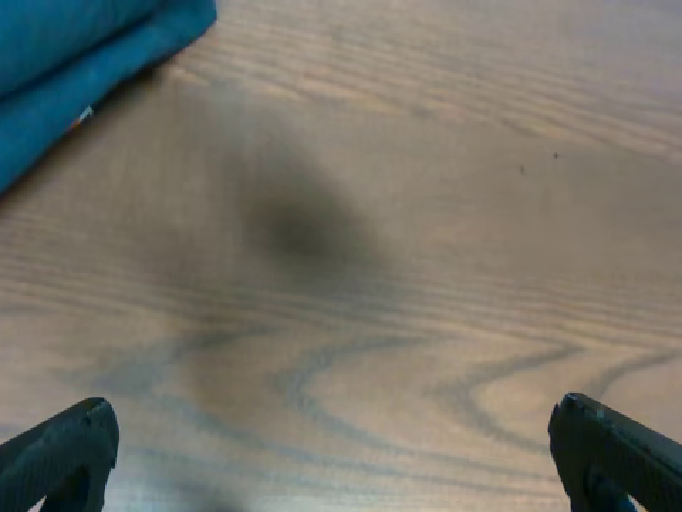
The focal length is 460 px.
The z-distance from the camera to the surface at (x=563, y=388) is 31.7 centimeters.
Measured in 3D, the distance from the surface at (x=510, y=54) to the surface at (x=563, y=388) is 29.3 centimeters.
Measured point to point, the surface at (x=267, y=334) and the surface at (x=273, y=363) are 1.8 centimeters apart.
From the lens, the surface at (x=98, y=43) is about 28.0 centimeters away.
